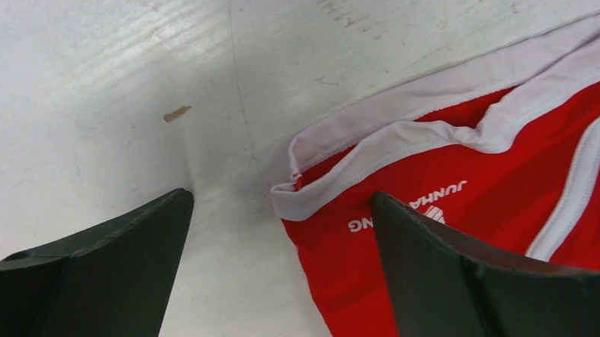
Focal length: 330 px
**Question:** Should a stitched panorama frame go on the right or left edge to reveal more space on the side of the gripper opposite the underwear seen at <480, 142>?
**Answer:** Left.

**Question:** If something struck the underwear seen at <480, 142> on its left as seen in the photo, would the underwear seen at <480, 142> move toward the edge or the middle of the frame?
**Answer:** The edge.

